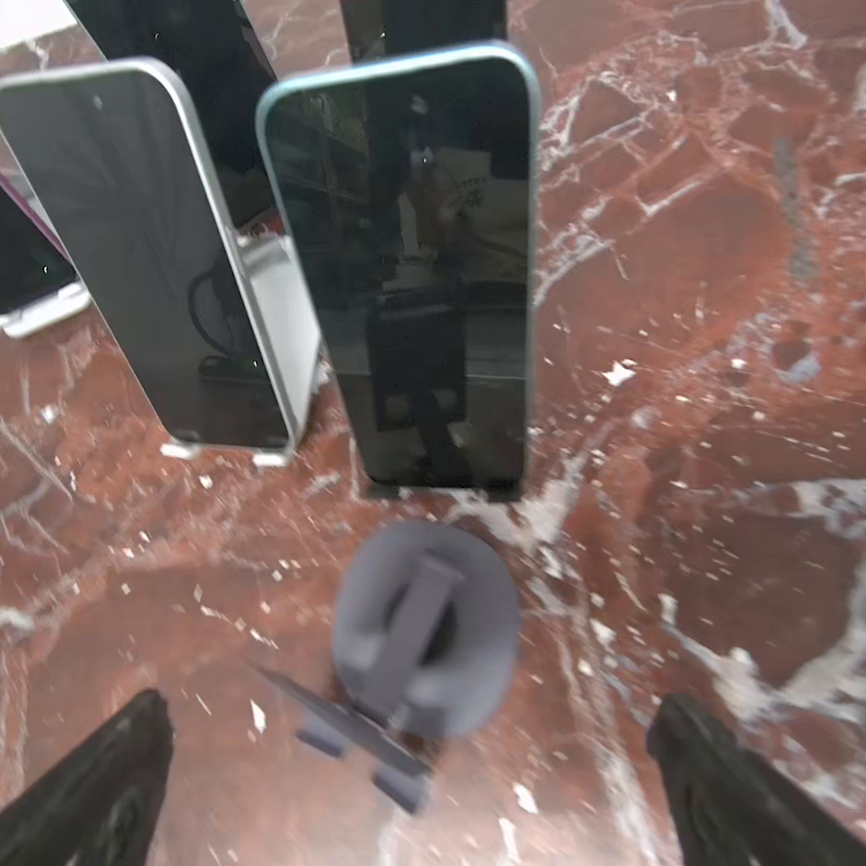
Across and up/down, how far is the teal-rimmed phone at pixel 428,286 from where the TCP is pointing?
(A) 1 cm right and 6 cm down
(B) 1 cm right and 6 cm up
(B) 1 cm right and 6 cm up
In the direction the fingers point, how far is the teal-rimmed phone at pixel 428,286 ahead of the jaws?
(A) 3 cm
(B) 2 cm
(C) 6 cm
(D) 9 cm
(D) 9 cm
In the direction the gripper is pointing, how far off is the empty grey stand at pixel 424,629?
(A) 13 cm
(B) 33 cm
(C) 21 cm
(D) 8 cm
(D) 8 cm
Give the vertical distance between the gripper's pointing direction and the silver phone at pixel 150,254 in the hand-mounted camera view.
(A) 6 cm up
(B) 6 cm down
(A) 6 cm up
can u tell if the silver phone at pixel 150,254 is left or right of gripper
(A) left
(B) right
(A) left
Range to the silver phone at pixel 150,254?
(A) 10 cm
(B) 18 cm
(C) 5 cm
(B) 18 cm
